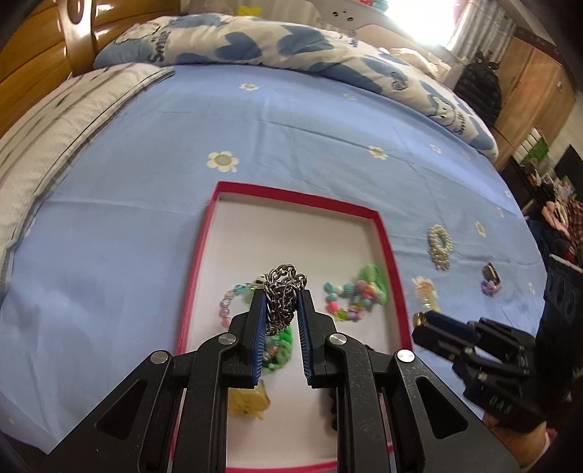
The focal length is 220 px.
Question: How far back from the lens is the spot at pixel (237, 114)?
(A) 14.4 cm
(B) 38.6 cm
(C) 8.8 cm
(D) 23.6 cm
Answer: B

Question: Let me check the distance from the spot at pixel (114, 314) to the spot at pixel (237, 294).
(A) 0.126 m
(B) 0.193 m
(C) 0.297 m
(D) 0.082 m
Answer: A

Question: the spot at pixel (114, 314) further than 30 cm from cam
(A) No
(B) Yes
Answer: A

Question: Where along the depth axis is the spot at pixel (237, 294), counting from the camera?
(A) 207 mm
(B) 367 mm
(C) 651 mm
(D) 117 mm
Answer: A

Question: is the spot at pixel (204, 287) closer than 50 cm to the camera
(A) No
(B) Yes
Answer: B

